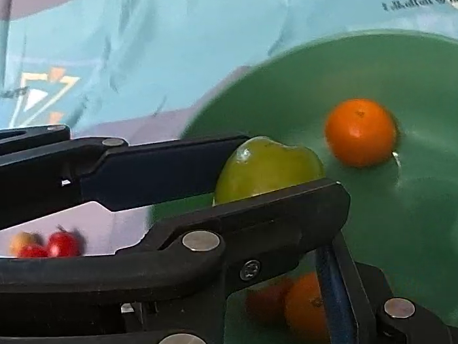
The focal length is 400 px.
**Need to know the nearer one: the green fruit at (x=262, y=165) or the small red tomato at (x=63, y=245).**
The green fruit

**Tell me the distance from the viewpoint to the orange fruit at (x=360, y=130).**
24.7 centimeters

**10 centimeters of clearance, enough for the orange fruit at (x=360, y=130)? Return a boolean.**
True

